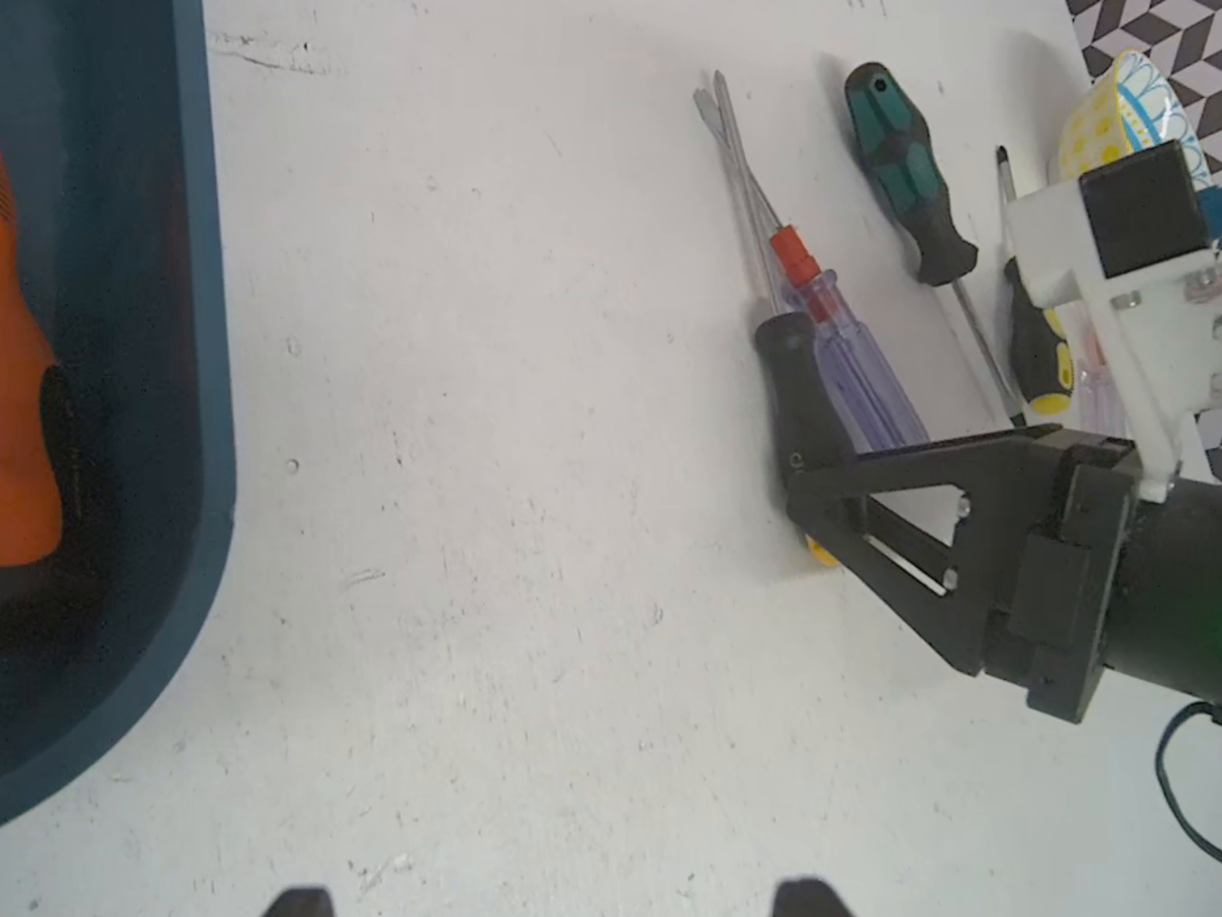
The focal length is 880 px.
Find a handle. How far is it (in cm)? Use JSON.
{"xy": [896, 144], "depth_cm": 40.4}
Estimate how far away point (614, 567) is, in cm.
28.0
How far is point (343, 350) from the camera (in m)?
0.245
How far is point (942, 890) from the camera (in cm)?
33.1
